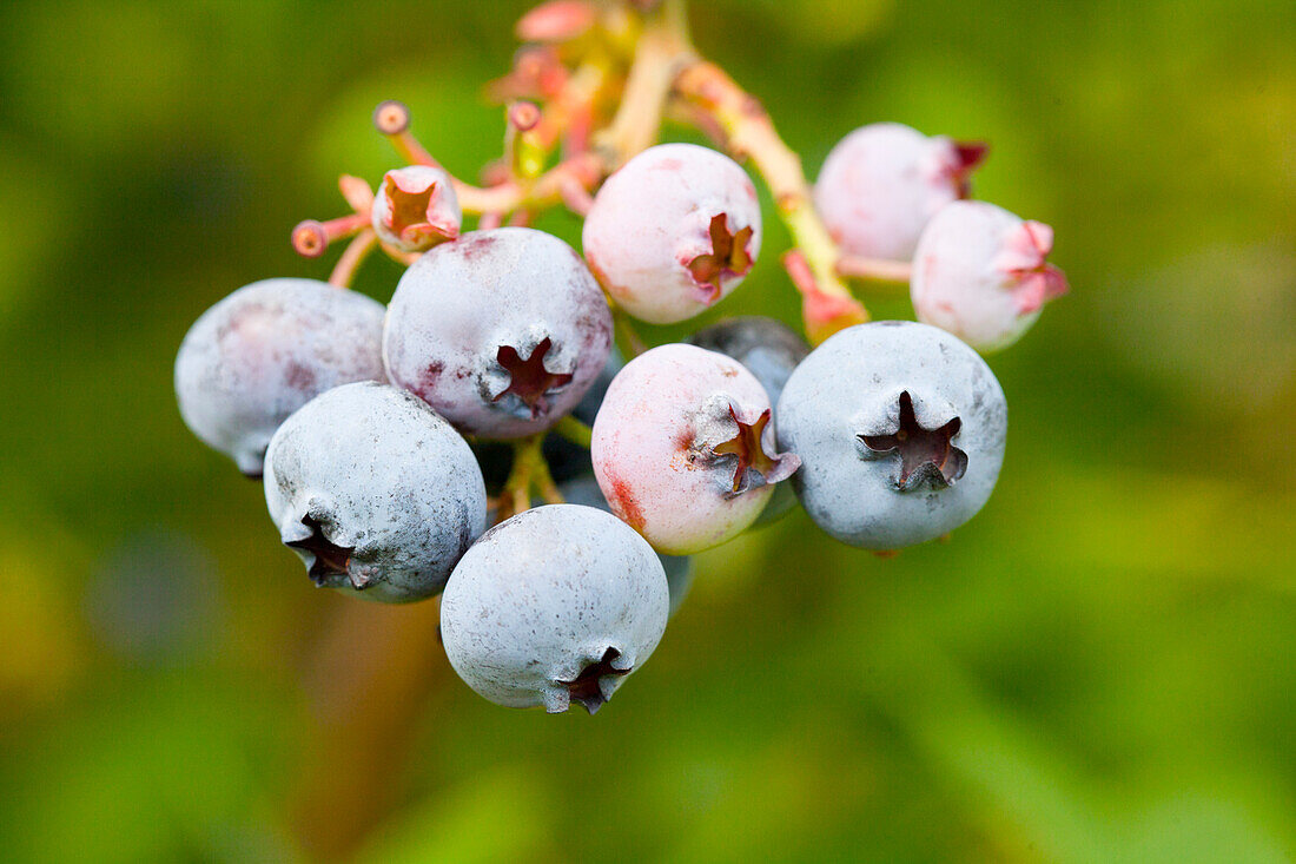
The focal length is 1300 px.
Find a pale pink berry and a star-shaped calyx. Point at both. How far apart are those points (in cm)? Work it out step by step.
Pale pink berry: at (686, 449), depth ~ 7.8 cm
Star-shaped calyx: at (921, 450), depth ~ 8.1 cm
Difference in the image plane ~ 1.5 cm
Depth difference = 8.1 - 7.8 = 0.3 cm
Straight-line distance = sqrt(difference in the image plane**2 + depth difference**2) = sqrt(1.5**2 + 0.3**2) = 1.5 cm
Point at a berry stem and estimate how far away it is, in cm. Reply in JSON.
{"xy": [785, 193], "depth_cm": 9.8}
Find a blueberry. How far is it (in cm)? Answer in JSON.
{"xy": [894, 434], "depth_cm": 8.0}
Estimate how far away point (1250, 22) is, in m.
0.140
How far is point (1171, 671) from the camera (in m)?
0.132
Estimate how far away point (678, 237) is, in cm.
8.4
